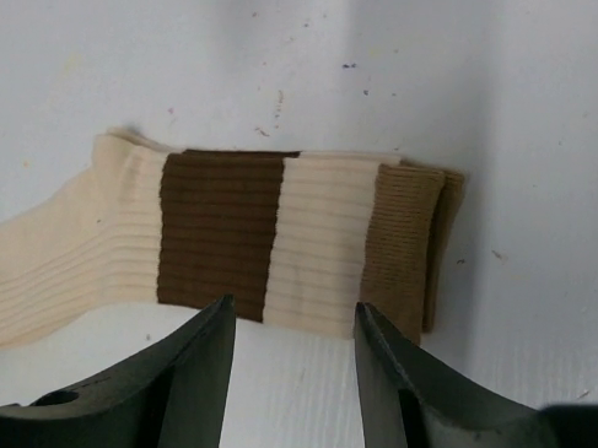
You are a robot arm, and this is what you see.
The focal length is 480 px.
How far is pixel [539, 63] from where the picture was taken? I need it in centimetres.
approximately 18.9 centimetres
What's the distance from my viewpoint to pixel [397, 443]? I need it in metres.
approximately 0.073 metres
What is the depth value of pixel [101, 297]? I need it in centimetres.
approximately 27.1 centimetres
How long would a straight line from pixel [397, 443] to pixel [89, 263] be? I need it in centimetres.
approximately 24.1 centimetres
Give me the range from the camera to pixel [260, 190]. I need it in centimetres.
approximately 23.1 centimetres
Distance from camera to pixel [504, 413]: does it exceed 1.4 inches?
yep
